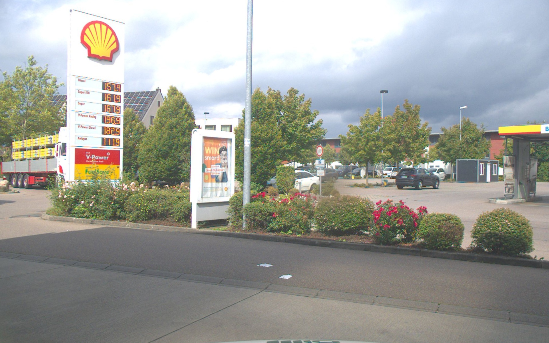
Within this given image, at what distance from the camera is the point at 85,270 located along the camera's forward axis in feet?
24.7

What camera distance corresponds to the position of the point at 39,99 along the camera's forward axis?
202 ft

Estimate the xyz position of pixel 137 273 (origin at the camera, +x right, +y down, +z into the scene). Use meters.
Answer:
(-2.25, 1.58, 7.34)

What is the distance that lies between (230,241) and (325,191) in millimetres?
14528

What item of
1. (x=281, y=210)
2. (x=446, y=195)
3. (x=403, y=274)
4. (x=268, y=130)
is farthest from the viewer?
(x=446, y=195)

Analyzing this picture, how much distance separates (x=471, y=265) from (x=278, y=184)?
68.6 ft

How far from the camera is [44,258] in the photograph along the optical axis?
27.7ft

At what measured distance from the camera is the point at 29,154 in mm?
34509

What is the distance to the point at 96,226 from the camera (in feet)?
43.1

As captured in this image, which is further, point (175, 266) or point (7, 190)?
point (7, 190)

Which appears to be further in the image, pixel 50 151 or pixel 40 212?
pixel 50 151

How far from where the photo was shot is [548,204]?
74.4ft

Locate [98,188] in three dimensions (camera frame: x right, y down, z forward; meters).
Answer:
(-5.68, 0.60, 14.56)

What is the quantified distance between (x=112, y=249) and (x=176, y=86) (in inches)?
1028

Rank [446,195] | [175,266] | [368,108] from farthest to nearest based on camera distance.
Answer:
1. [368,108]
2. [446,195]
3. [175,266]

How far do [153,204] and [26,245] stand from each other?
4211mm

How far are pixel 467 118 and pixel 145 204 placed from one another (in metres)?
49.7

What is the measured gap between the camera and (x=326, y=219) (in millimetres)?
10382

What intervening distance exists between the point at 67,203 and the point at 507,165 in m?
20.5

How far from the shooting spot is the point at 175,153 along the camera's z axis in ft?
105

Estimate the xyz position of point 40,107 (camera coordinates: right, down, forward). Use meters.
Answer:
(-30.91, -7.53, 59.93)

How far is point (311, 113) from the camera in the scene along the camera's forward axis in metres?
31.4
